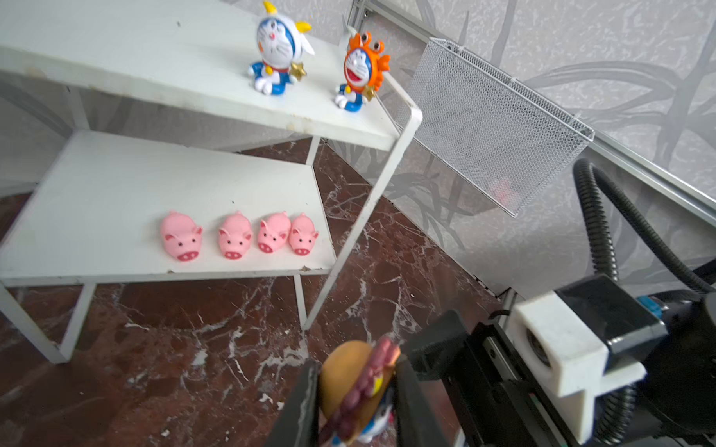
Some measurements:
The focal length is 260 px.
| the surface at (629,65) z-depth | 458mm |
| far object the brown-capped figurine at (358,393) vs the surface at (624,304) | The surface at (624,304) |
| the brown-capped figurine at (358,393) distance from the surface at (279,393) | 348mm |
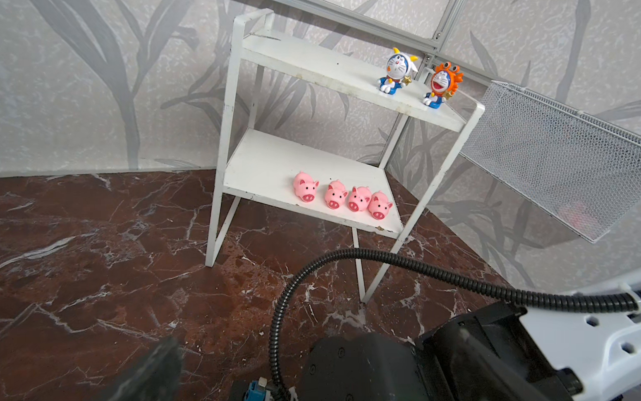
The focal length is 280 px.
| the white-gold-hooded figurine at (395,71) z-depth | 325mm |
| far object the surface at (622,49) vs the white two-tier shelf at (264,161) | The surface at (622,49) |
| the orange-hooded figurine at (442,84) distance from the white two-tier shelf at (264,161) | 285mm |
